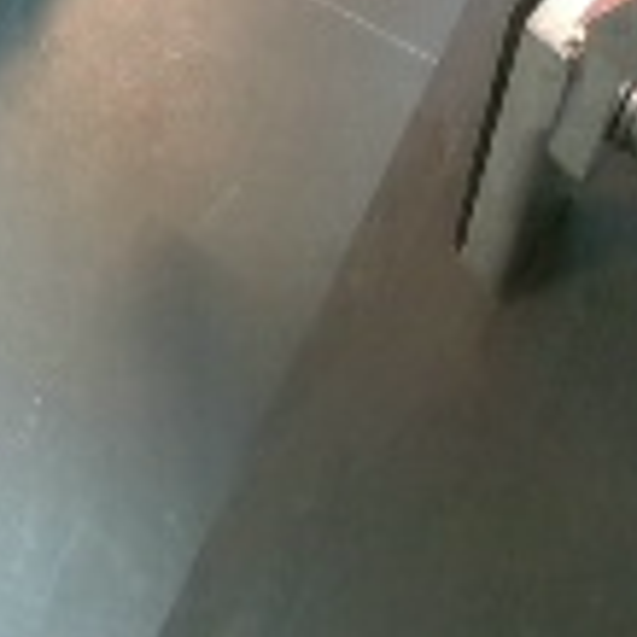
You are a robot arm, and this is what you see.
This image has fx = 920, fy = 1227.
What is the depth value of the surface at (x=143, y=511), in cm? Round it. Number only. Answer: 16
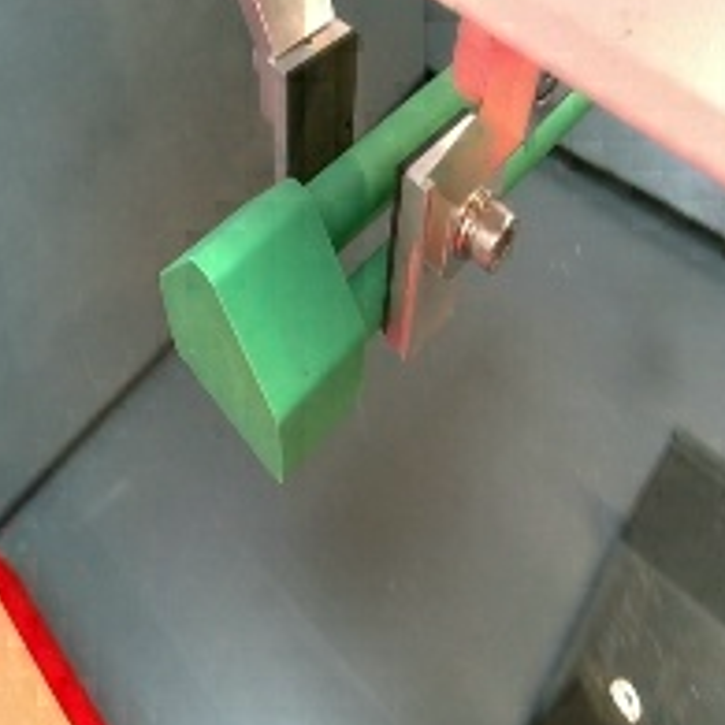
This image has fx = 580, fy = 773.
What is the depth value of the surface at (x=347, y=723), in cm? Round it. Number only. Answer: 22
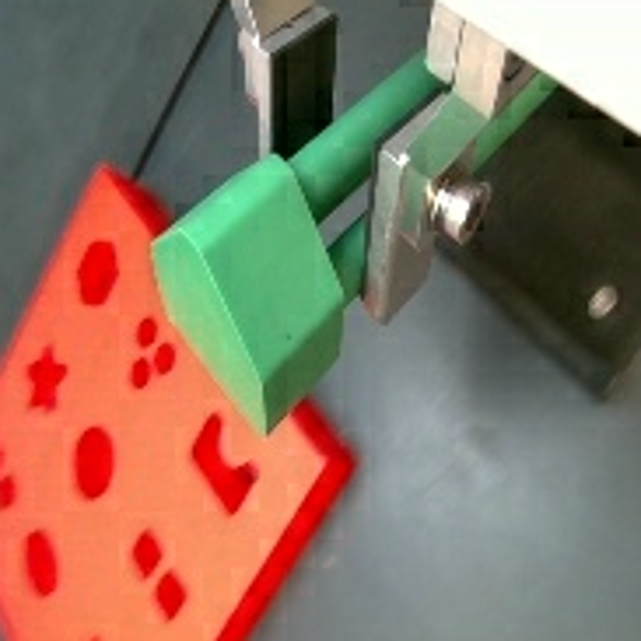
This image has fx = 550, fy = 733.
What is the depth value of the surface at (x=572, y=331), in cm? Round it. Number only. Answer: 28
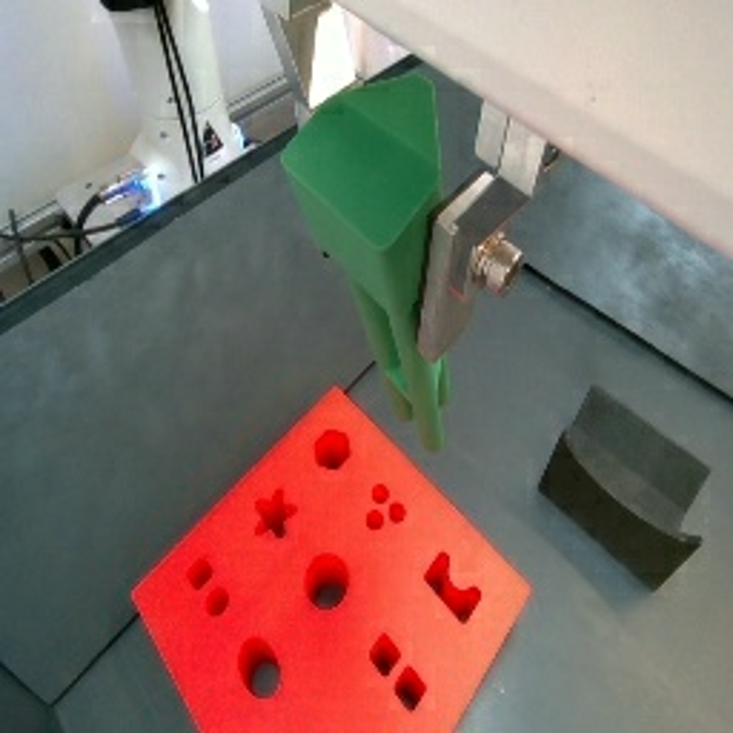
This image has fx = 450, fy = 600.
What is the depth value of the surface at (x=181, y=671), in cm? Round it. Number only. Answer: 33
